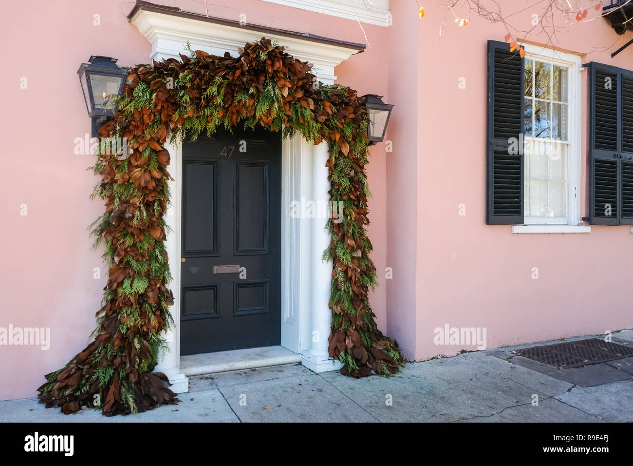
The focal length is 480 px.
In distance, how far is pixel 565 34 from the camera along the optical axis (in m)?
5.77

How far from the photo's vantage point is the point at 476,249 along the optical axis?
5227mm

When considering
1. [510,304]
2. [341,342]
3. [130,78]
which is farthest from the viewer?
[510,304]

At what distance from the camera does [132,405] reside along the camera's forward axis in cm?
344

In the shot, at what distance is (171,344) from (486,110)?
4.05m

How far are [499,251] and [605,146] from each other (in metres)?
2.18

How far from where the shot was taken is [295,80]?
4012 millimetres

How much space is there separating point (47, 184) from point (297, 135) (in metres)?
2.24

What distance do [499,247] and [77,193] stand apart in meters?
4.28

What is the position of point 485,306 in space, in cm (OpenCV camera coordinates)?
(187, 81, 529)

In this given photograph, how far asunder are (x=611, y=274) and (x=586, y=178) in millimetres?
1329

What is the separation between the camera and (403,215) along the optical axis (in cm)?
504

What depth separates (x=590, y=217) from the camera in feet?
19.5

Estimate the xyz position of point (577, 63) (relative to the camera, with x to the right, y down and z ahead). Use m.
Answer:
(3.29, -2.14, 6.02)

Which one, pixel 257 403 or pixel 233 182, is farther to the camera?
pixel 233 182

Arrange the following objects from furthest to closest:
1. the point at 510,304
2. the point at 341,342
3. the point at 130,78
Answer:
the point at 510,304
the point at 341,342
the point at 130,78

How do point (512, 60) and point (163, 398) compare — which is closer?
point (163, 398)

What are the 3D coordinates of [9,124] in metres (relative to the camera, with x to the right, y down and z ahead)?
(-2.33, -0.82, 3.62)

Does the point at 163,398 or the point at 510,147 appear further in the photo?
the point at 510,147

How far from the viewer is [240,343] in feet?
15.8

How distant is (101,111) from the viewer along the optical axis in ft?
11.5

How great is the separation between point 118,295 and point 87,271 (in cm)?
48

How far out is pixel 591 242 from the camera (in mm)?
6031
